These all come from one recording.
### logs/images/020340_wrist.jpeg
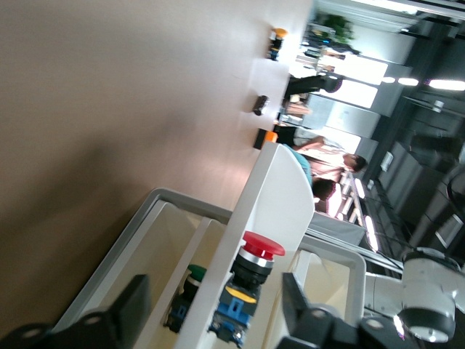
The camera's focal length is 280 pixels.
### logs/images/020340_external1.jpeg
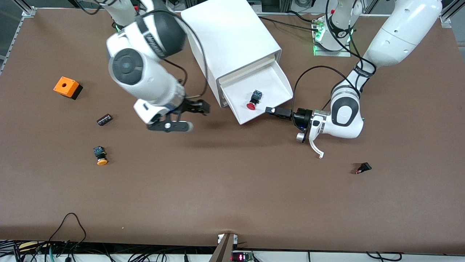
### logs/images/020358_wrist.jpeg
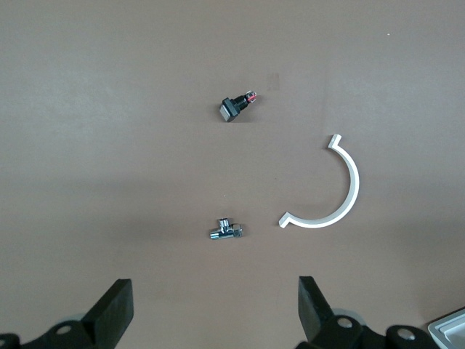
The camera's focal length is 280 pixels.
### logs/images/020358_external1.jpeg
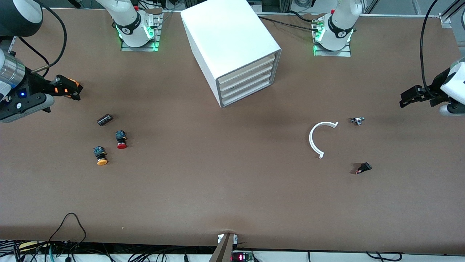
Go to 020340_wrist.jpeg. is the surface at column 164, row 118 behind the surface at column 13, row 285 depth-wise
Yes.
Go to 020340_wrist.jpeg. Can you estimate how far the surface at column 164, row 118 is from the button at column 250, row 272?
I'd say 0.227 m.
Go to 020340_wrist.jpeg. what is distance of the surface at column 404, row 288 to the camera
0.563 m from the camera.
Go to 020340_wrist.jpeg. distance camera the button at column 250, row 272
The button at column 250, row 272 sits about 0.207 m away.
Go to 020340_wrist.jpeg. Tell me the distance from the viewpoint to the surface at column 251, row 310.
0.205 m or so.
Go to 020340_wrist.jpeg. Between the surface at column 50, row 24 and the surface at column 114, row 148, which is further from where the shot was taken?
The surface at column 114, row 148 is more distant.
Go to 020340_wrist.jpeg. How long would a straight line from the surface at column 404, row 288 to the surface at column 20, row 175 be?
I get 0.654 m.
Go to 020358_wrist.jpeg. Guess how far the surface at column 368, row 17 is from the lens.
Around 0.481 m.
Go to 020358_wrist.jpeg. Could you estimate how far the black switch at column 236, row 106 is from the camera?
It's roughly 0.474 m from the lens.
